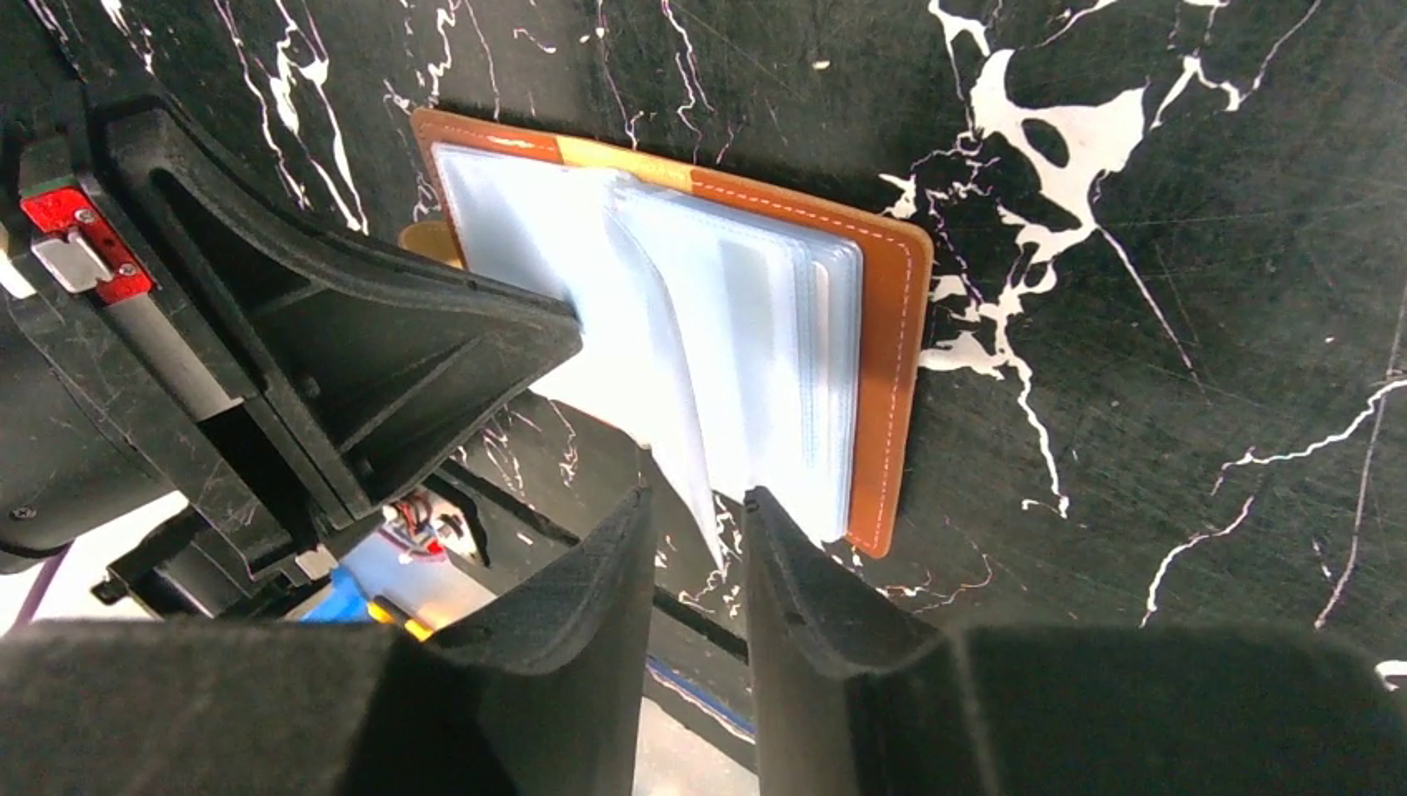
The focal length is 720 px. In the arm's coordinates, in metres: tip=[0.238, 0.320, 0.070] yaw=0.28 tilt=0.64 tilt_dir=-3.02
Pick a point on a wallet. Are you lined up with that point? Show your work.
Wallet: pixel (745, 289)
Going straight down, the gripper lands at: (799, 384)
Offset right in the image ≈ -0.017 m
Offset up in the image ≈ 0.021 m
Image right, in the arm's axes = (cos(yaw), sin(yaw)) = (cos(0.28), sin(0.28)) = (0.961, 0.276)
Image up, in the arm's axes = (-sin(yaw), cos(yaw)) = (-0.276, 0.961)
Move = offset right × image right + offset up × image up = -0.017 × (0.961, 0.276) + 0.021 × (-0.276, 0.961) = (-0.022, 0.015) m
Goal = tip + move = (0.238, 0.320) + (-0.022, 0.015) = (0.216, 0.335) m
Length of the move = √((-0.022)² + 0.015²) = 0.027 m
Lined up (within 0.02 m)? 0.027 ≥ 0.02, so no
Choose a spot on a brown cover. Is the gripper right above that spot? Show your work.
Brown cover: pixel (896, 247)
Going straight down, the gripper lands at: (799, 384)
Offset right in the image ≈ 0.014 m
Offset up in the image ≈ 0.041 m
Image right, in the arm's axes = (cos(yaw), sin(yaw)) = (cos(0.28), sin(0.28)) = (0.961, 0.276)
Image up, in the arm's axes = (-sin(yaw), cos(yaw)) = (-0.276, 0.961)
Move = offset right × image right + offset up × image up = 0.014 × (0.961, 0.276) + 0.041 × (-0.276, 0.961) = (0.002, 0.043) m
Goal = tip + move = (0.238, 0.320) + (0.002, 0.043) = (0.240, 0.363) m
Length of the move = √(0.002² + 0.043²) = 0.043 m
Lined up (within 0.02 m)? 0.043 ≥ 0.02, so no
